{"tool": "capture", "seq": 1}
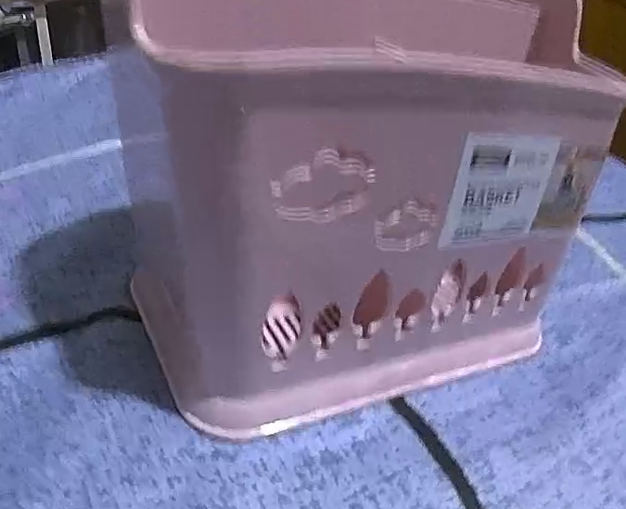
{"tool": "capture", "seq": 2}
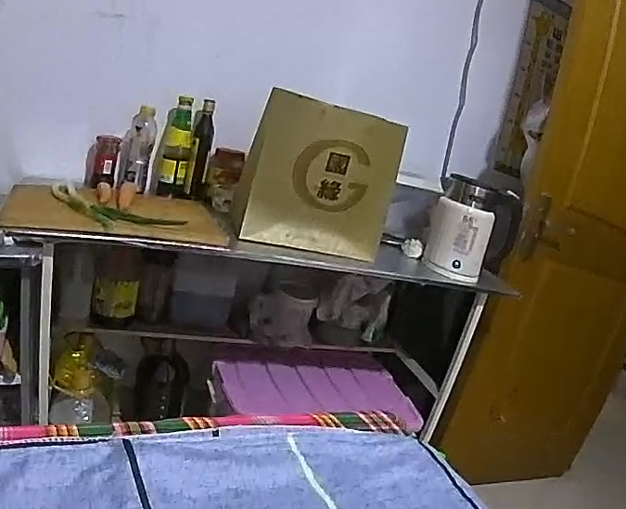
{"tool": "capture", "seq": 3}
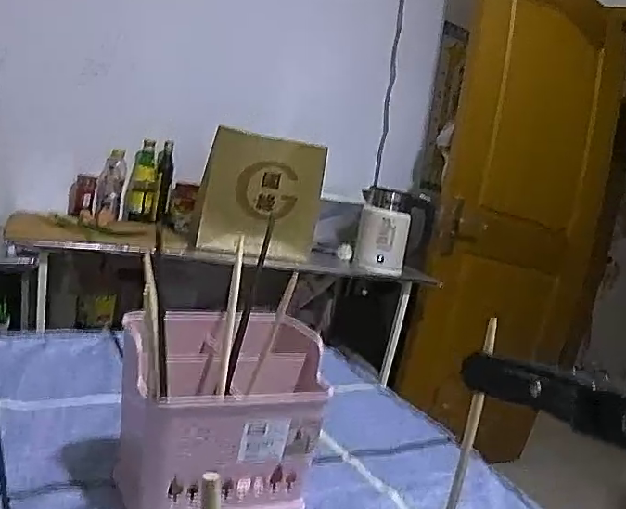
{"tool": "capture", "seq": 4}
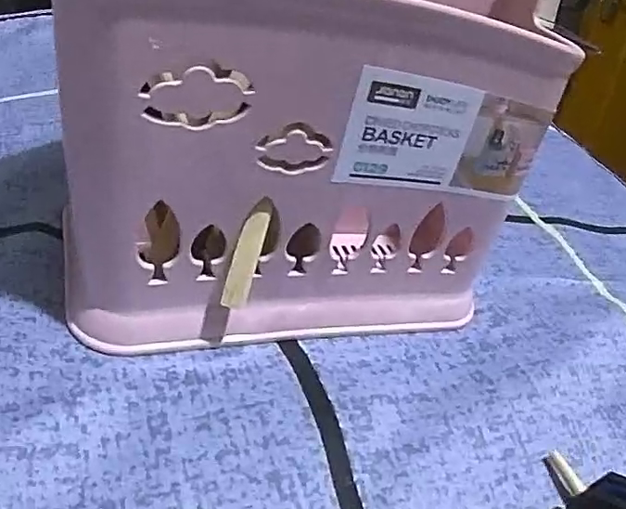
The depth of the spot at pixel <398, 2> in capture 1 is 16 cm.
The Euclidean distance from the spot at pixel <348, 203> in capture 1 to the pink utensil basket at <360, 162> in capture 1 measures 1 cm.
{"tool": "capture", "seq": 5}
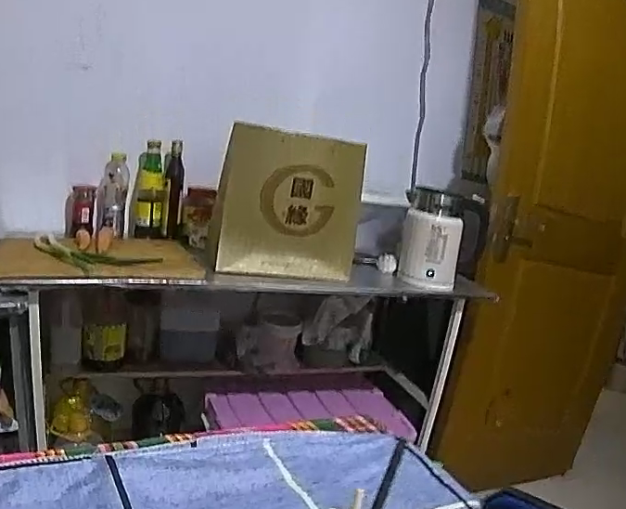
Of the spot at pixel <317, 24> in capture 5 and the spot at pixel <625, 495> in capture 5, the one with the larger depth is the spot at pixel <625, 495> in capture 5.
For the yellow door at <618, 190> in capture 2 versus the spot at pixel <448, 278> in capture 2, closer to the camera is the spot at pixel <448, 278> in capture 2.
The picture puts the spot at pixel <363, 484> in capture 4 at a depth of 14 cm.
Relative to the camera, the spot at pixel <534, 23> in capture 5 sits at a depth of 141 cm.
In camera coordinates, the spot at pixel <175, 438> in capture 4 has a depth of 14 cm.
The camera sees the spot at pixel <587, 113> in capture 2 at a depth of 142 cm.
